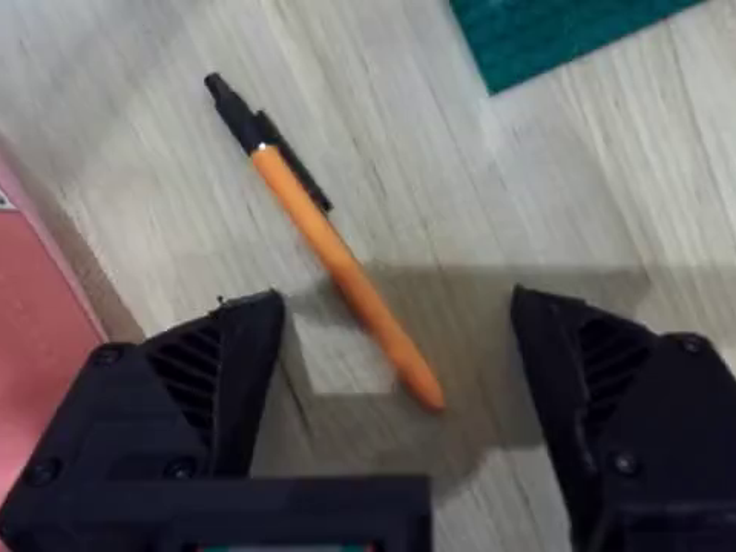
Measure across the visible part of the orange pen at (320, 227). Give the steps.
Actual size ≈ 14.9 cm
Edges: (216, 72), (443, 408)
Size in pixels = √((443 - 216)² + (408 - 72)²) = 405 px
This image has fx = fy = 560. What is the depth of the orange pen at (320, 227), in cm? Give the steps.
Depth = focal length × actual size / size in pixels = 560 × 14.9 / 405 = 20.6 cm
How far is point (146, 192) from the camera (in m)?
0.213
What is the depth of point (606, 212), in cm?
20.8
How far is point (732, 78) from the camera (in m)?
0.207
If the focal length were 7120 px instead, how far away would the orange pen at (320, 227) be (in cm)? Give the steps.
Depth = focal length × actual size / size in pixels = 7120 × 14.9 / 405 = 261.9 cm
